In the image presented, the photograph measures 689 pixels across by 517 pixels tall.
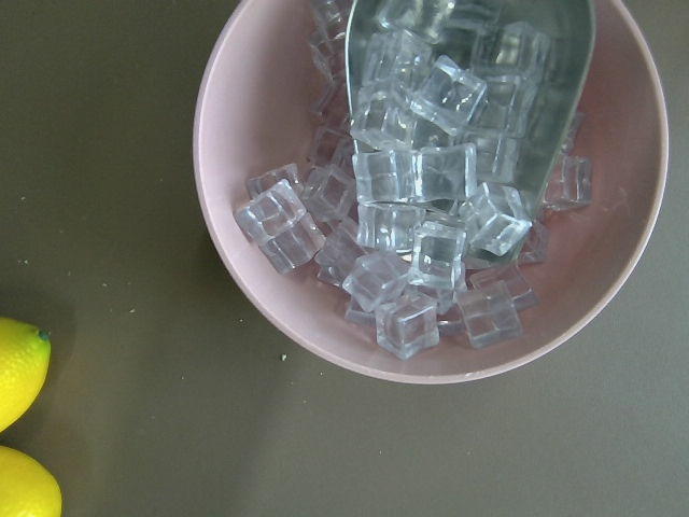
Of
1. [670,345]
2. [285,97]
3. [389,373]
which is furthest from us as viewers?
[670,345]

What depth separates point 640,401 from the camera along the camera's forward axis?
0.307 m

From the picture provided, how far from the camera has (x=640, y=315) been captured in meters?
0.305

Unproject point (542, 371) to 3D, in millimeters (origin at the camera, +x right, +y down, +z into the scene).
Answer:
(121, 70, 307)

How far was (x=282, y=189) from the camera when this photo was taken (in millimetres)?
239

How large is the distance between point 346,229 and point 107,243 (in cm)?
16.1

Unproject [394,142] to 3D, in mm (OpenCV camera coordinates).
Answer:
(21, -50, 217)

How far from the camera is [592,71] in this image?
229 millimetres

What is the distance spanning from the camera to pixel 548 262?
0.841ft

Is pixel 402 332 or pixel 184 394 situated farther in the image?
pixel 184 394

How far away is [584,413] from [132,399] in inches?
11.05

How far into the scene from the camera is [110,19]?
30.6cm

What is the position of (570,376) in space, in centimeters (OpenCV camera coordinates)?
(13.8, 7.4, 30.7)

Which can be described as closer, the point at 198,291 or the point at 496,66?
the point at 496,66

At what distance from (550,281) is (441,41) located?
12.5cm

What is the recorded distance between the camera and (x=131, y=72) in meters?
0.307

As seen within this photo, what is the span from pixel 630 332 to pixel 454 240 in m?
0.164

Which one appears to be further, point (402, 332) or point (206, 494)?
point (206, 494)

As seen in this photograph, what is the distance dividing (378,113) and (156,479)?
26.1 centimetres

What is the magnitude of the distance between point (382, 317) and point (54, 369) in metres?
0.220

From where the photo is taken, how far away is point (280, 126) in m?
0.269

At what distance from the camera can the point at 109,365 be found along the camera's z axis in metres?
0.311

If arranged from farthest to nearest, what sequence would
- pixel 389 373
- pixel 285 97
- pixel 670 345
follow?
pixel 670 345
pixel 285 97
pixel 389 373
